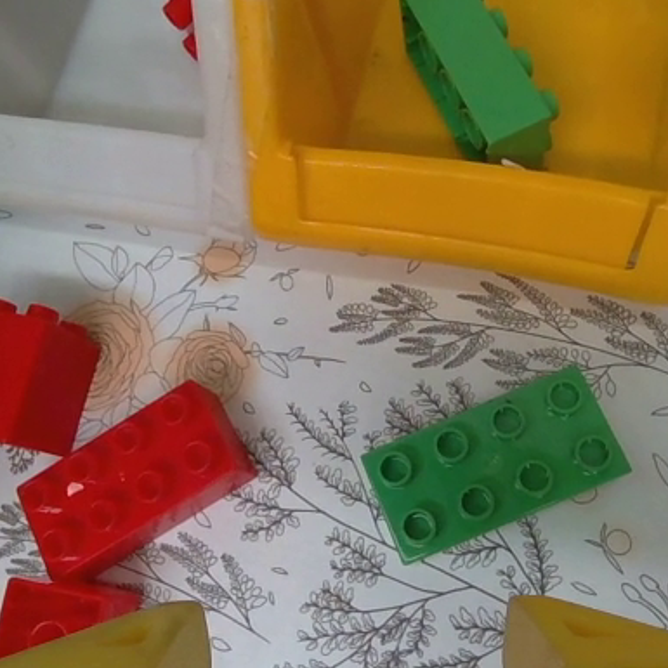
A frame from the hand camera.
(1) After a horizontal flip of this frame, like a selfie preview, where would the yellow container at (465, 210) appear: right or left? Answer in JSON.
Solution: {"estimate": "left"}
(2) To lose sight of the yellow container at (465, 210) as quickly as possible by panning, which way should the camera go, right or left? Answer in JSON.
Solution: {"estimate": "left"}
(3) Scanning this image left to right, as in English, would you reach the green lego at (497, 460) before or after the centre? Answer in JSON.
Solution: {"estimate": "after"}
